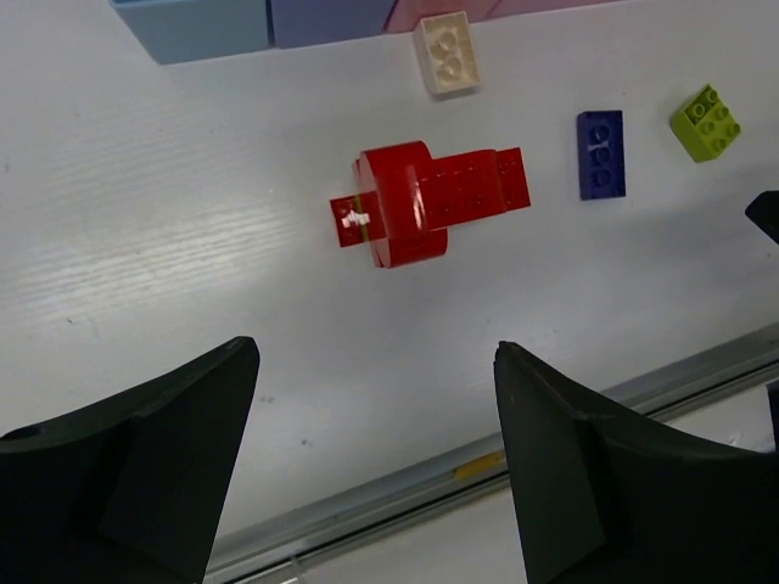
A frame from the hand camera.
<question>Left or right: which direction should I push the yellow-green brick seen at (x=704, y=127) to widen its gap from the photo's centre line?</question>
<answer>Right.</answer>
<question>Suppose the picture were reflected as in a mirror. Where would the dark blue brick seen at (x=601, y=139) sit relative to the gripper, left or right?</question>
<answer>Left.</answer>
